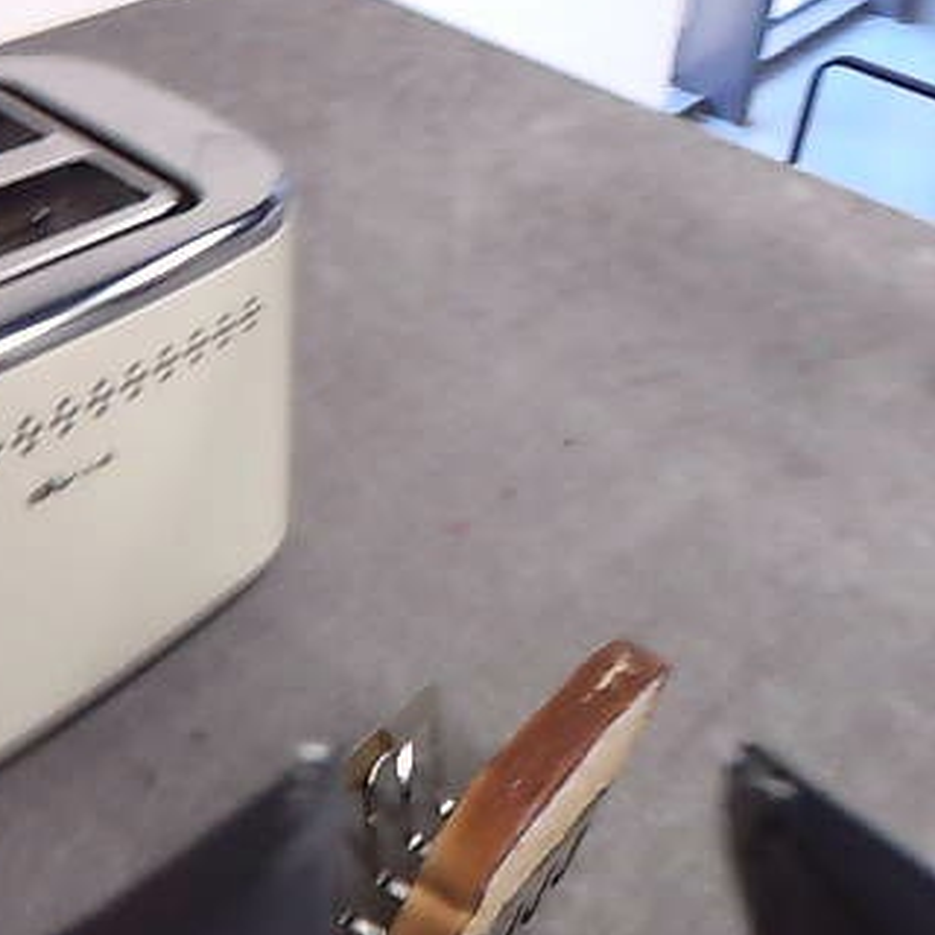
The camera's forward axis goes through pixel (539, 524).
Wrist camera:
### Report the 3D vector pointing from the gripper's fingertips to the bread. Axes: x right, y down, z forward. Units: mm.
(-7, 48, 186)

